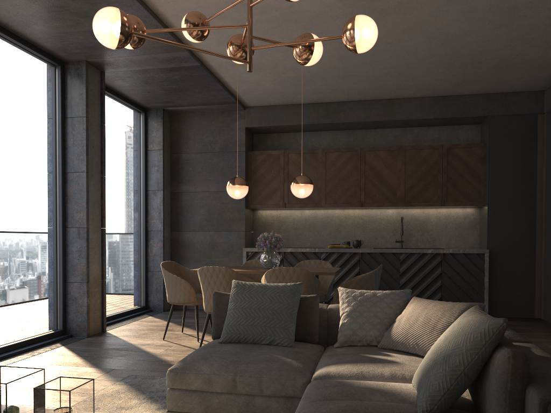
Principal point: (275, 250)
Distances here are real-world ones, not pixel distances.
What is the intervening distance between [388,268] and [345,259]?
1.99 ft

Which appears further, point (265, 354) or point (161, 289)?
point (161, 289)

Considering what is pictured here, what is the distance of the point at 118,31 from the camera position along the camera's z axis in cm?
227

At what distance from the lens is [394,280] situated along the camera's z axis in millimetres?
6592

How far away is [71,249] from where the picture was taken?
5196mm

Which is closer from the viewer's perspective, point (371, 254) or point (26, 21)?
point (26, 21)

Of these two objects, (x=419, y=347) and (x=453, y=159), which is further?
(x=453, y=159)

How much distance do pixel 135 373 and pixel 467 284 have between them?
455 cm

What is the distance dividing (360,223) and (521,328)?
8.59 feet

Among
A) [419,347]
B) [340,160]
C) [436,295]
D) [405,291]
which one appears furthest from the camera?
[340,160]

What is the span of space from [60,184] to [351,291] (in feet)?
11.6

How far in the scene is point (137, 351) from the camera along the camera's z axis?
4.56 meters

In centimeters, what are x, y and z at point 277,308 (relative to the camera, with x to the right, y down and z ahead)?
(2, 40, 320)

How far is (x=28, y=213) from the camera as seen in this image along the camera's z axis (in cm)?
471

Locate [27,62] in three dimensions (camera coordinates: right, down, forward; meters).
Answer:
(-2.44, -1.84, 4.67)

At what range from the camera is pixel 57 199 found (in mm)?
5135

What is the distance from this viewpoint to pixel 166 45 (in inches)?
187

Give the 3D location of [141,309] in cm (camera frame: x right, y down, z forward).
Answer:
(-195, 87, 694)

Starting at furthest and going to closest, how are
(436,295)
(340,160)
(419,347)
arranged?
(340,160) → (436,295) → (419,347)

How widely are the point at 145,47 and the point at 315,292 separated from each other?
9.76 feet

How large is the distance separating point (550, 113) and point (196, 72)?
4441 millimetres

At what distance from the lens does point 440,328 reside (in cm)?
278

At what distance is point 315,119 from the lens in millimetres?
6869
